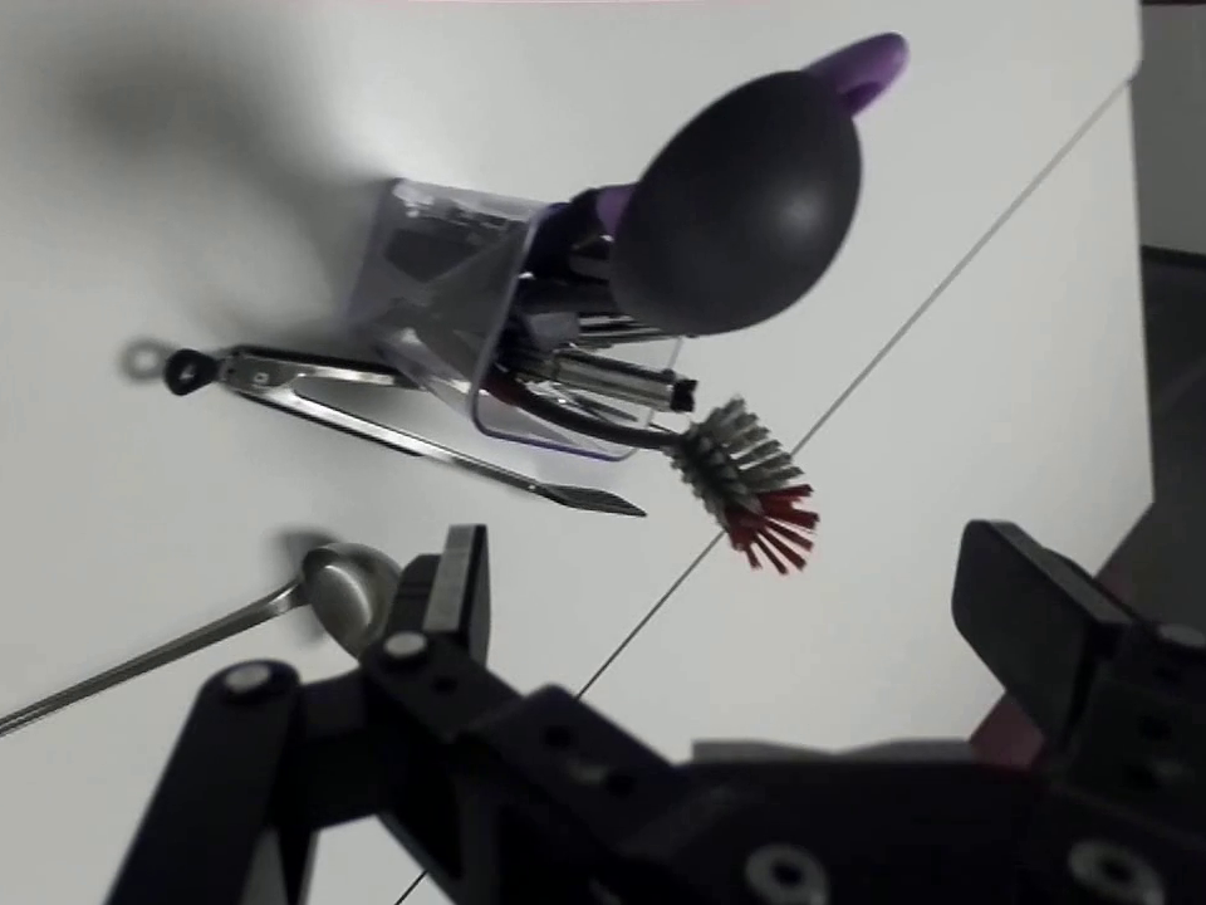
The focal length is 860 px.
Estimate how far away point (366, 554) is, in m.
0.505
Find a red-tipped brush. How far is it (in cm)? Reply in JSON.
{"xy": [734, 463], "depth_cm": 39.2}
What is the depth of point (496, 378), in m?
0.464
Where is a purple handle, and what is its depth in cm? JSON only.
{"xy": [862, 67], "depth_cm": 26.4}
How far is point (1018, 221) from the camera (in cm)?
84.6
